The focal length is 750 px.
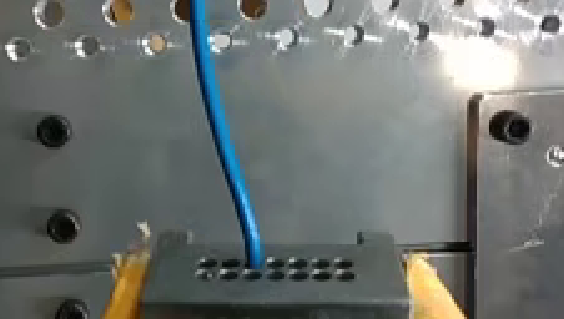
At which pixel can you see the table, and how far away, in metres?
[330, 148], 0.236 metres

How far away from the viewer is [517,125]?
0.765ft

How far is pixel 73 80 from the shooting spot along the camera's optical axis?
22.6 cm

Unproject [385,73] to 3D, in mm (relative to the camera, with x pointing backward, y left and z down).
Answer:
(-233, -32, -27)

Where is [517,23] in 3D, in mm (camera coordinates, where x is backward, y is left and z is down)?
(-234, -72, -42)

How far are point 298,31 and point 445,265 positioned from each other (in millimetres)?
90

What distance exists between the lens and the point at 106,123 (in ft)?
0.752

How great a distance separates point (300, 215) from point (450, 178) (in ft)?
0.162

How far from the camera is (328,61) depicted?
23.1 centimetres

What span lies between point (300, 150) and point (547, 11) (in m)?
0.086

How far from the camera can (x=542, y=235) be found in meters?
0.243

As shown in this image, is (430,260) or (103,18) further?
(430,260)

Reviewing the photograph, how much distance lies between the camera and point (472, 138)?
23.8 centimetres

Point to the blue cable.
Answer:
[213,110]

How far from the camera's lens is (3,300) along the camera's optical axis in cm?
23.7

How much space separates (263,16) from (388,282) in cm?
13.1

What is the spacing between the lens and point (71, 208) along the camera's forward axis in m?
0.233

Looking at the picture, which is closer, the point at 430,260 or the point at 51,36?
the point at 51,36
